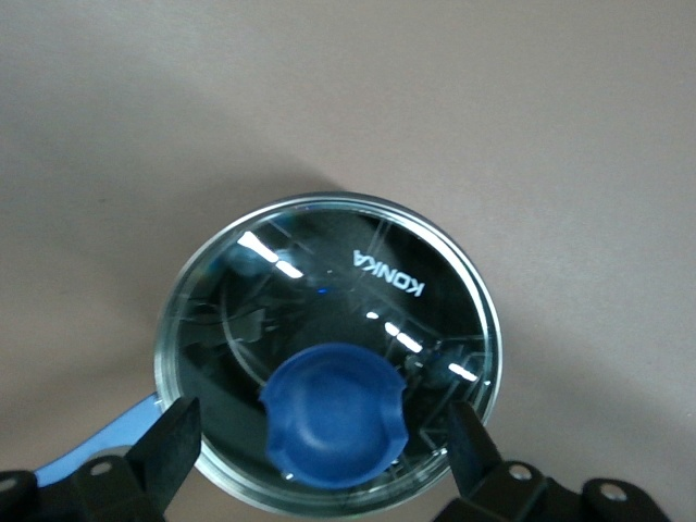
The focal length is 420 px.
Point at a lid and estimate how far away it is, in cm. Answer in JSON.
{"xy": [334, 269], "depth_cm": 20.1}
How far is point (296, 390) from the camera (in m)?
0.17
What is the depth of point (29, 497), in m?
0.10
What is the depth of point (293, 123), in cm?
26.8
